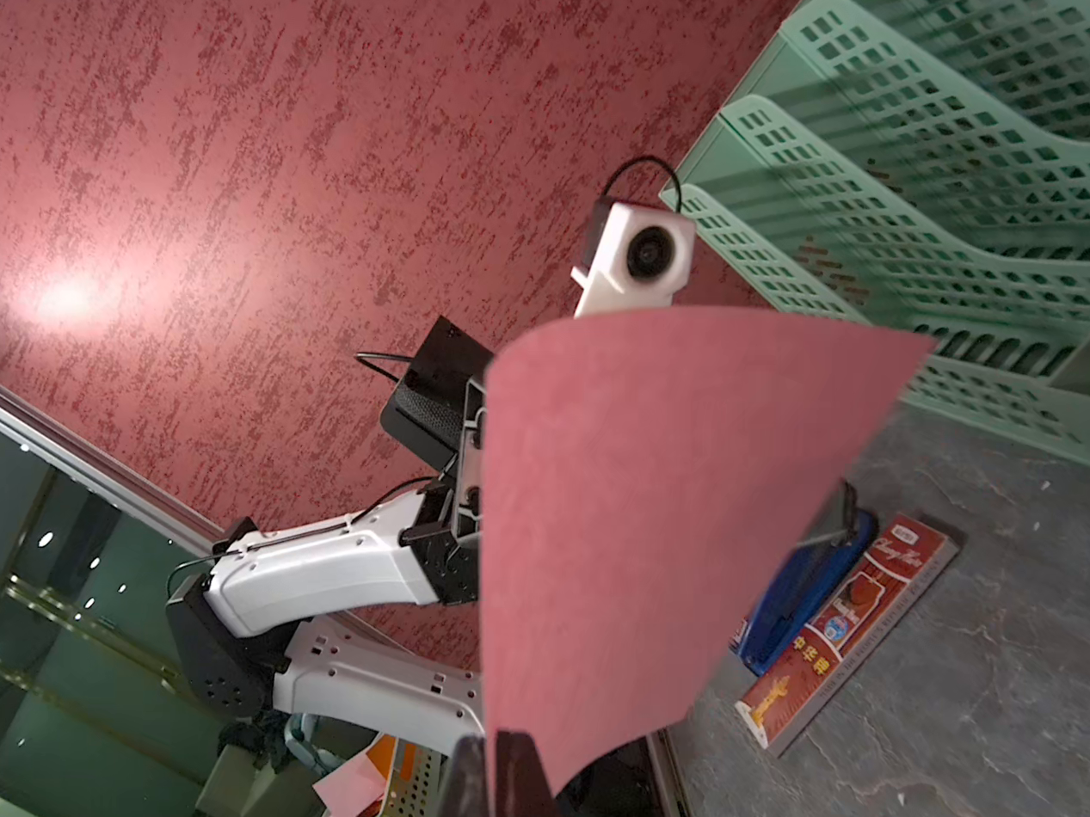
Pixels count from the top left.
Panning which way, right or left, would be sensible if you want the paper near 354,784 centred in the shot?

left

Which side of the paper near 354,784 would you tap to send it toward the middle of the picture, left or right?

left

